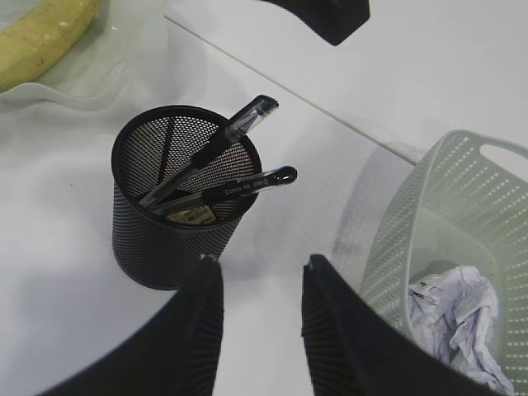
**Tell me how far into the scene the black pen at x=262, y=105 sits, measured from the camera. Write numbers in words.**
Two hundred twenty-seven millimetres

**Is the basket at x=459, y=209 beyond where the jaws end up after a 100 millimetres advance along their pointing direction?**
Yes

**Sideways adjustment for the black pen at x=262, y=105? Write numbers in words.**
Three millimetres right

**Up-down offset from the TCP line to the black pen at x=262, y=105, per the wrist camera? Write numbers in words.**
Nineteen millimetres up

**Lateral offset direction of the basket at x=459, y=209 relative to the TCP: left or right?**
Right

